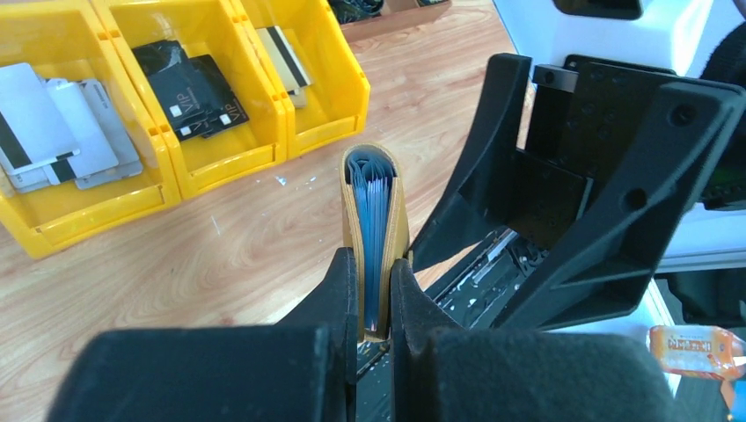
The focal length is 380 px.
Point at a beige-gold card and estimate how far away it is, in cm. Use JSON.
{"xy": [286, 57], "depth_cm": 47.8}
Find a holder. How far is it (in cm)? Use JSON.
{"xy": [350, 220], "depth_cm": 13.5}
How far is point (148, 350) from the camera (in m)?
0.03
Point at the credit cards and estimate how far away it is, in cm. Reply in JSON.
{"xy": [374, 220], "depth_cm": 13.6}
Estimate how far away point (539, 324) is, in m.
0.16
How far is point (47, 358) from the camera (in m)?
0.31
